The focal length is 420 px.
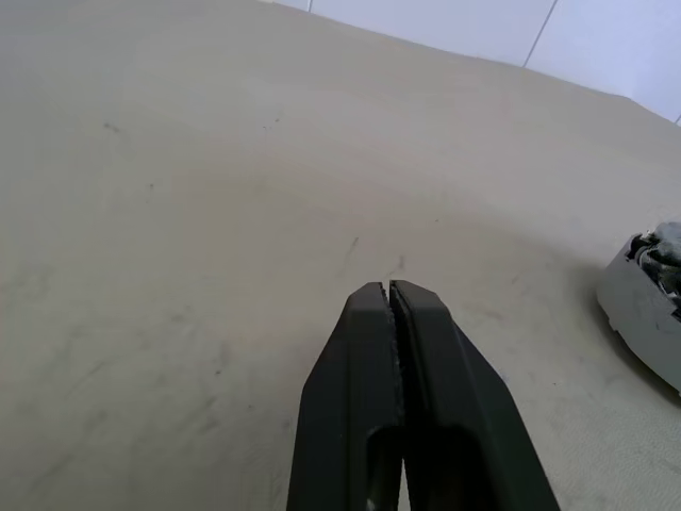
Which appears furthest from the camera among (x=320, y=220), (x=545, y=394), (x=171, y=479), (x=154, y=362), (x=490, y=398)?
(x=320, y=220)

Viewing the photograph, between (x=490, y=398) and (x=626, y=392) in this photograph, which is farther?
(x=626, y=392)

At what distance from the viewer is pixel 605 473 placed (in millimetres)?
118

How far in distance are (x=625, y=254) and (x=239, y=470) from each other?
17.2 centimetres

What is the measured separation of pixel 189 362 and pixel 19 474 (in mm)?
41

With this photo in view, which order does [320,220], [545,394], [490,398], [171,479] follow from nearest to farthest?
[490,398] → [171,479] → [545,394] → [320,220]

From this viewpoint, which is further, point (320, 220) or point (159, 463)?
point (320, 220)

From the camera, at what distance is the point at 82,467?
0.087 metres

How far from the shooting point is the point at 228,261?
5.74 inches

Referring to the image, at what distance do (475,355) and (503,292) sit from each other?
0.377 ft

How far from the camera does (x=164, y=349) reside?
0.113 meters

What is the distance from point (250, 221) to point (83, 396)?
0.286ft

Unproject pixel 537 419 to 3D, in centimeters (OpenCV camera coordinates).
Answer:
(6.1, 4.9, 12.7)

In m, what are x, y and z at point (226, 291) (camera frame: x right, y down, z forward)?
(-0.037, 0.010, 0.135)

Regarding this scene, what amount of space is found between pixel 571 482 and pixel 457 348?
0.077m

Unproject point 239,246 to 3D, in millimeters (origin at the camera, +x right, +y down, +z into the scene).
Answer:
(-37, -6, 154)

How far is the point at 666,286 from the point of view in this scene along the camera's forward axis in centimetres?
15.2

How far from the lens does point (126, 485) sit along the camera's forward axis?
0.087 m

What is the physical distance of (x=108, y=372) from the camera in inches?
4.11

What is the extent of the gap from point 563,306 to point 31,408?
0.189m

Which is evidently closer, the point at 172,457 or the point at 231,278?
the point at 172,457

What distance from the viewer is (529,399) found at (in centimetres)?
13.2

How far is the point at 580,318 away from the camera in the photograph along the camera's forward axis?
176mm
